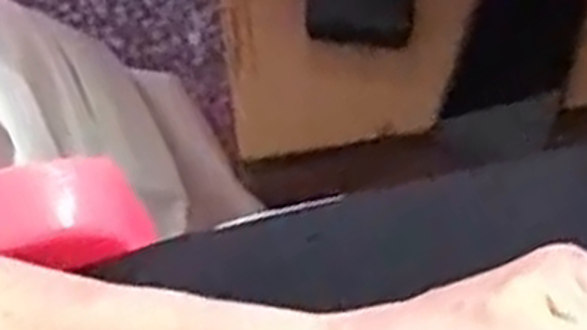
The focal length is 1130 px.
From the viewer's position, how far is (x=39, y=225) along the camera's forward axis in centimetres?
42.1

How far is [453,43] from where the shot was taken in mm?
782

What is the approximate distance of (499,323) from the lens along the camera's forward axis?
1.054 ft

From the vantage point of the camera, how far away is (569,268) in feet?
1.096

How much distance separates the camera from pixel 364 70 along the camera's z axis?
2.563 feet

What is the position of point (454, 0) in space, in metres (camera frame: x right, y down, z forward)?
(0.114, -0.116, 0.793)

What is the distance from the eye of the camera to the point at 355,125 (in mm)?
769

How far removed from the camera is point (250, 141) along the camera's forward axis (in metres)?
0.768

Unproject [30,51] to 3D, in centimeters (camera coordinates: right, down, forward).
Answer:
(-17.8, -7.7, 76.7)

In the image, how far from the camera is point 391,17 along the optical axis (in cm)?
78.3

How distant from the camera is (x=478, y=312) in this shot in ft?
1.063

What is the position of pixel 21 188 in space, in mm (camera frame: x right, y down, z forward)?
(-100, 9, 418)

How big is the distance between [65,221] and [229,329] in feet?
0.378
